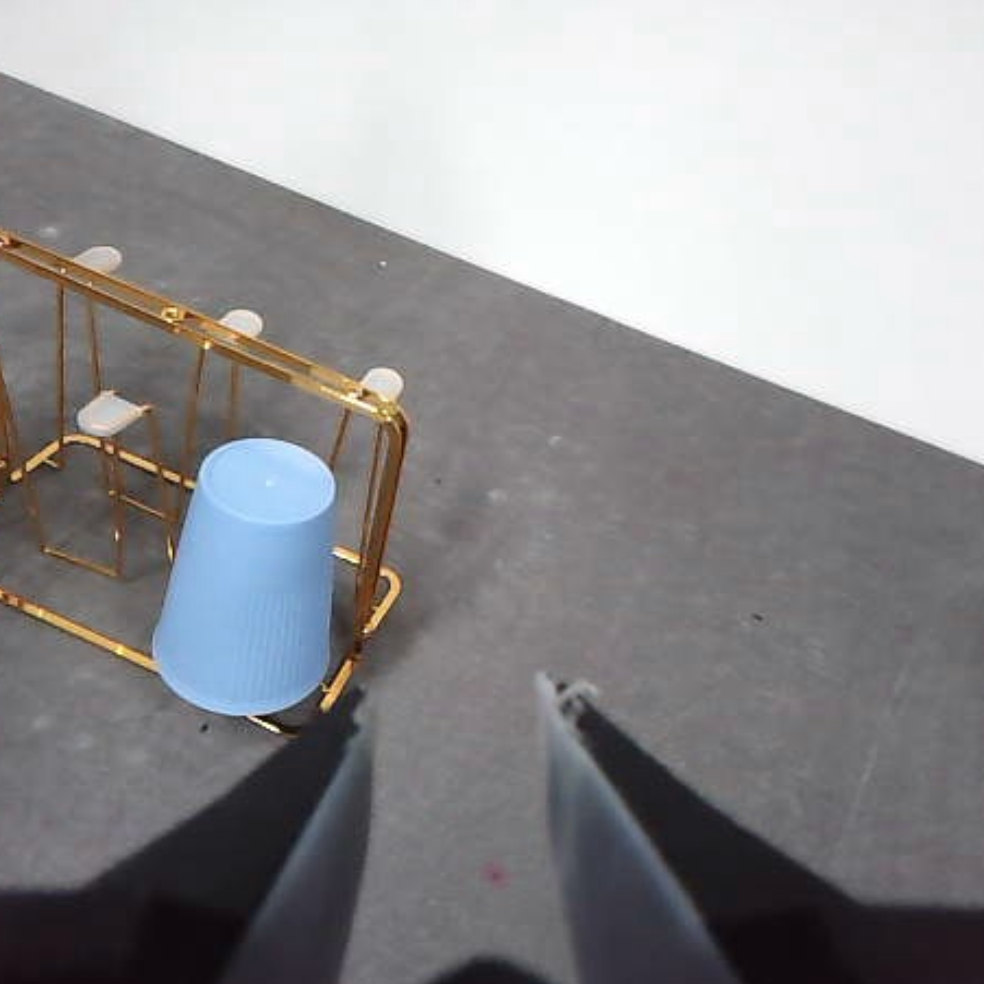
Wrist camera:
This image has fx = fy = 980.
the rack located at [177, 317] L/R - Left
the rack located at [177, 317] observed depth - 425 millimetres
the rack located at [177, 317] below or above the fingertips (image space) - Above
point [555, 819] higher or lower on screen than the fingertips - Lower
